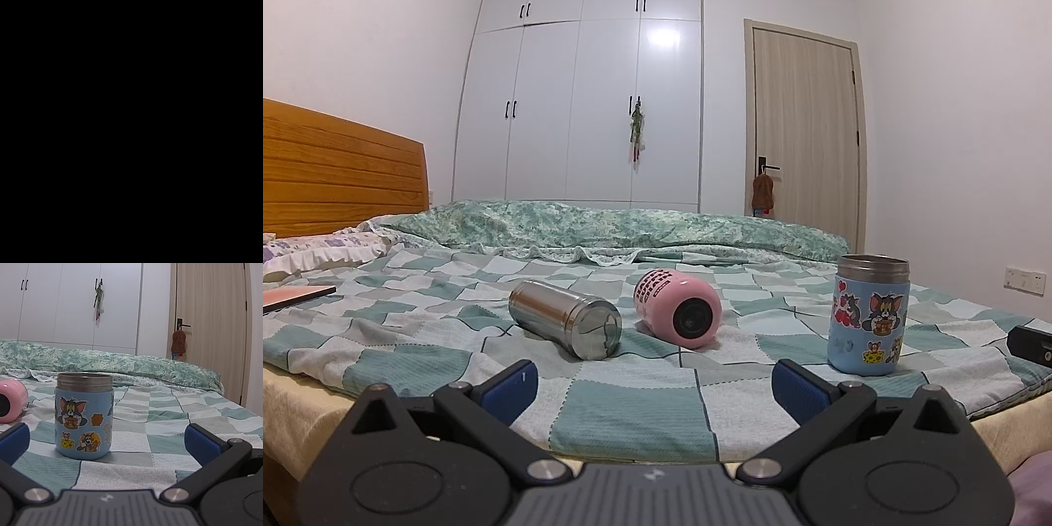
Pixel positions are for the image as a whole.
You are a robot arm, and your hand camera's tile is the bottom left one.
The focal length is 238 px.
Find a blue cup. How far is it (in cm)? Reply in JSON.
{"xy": [84, 415], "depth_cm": 29.2}
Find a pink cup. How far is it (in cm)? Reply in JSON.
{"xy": [5, 405], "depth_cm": 41.3}
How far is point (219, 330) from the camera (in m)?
2.233
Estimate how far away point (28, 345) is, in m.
1.437
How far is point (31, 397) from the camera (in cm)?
66.3
